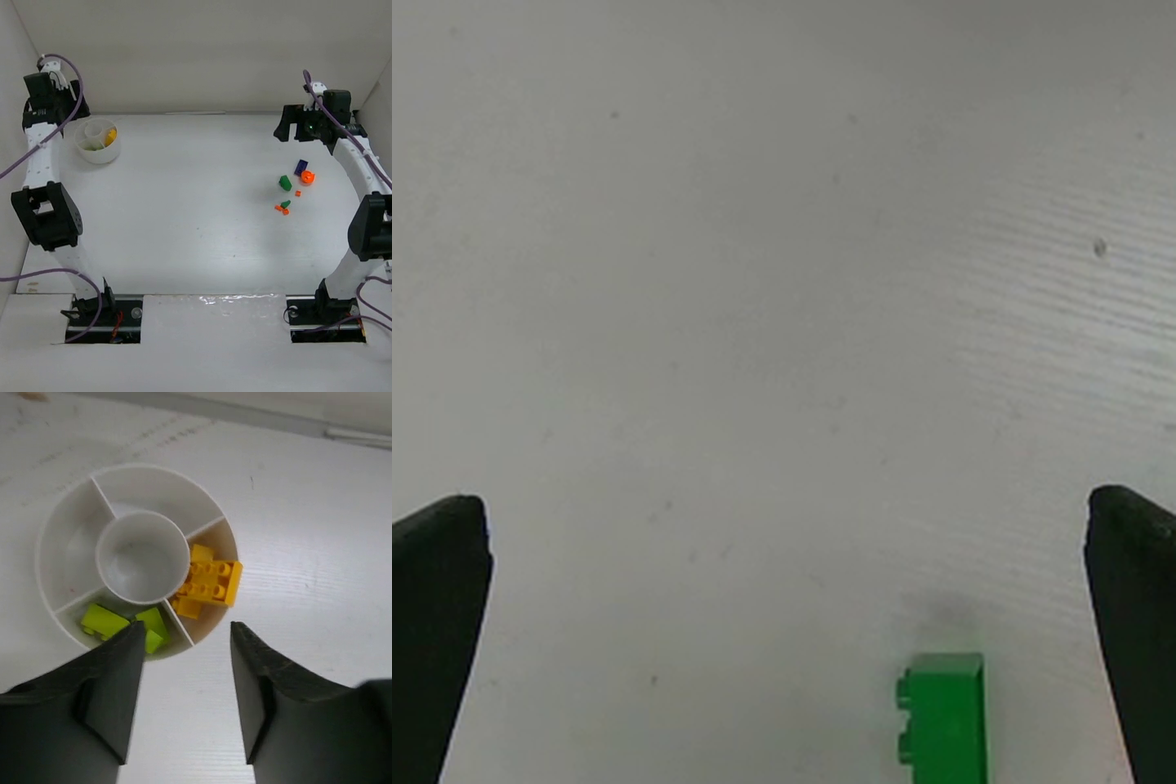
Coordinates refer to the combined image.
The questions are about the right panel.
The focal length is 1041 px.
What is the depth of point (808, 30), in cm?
35.5
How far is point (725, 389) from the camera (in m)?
0.351
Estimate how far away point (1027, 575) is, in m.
0.324
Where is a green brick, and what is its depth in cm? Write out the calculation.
Location: (946, 740)
Edges: (899, 749), (987, 746)
Size in the image = sqrt((987 - 899)^2 + (749 - 746)^2) = 88 px
Physical size: about 2.6 cm
Depth = focal length * physical size / size in the image = 1041 * 2.6 / 88 = 30.8 cm
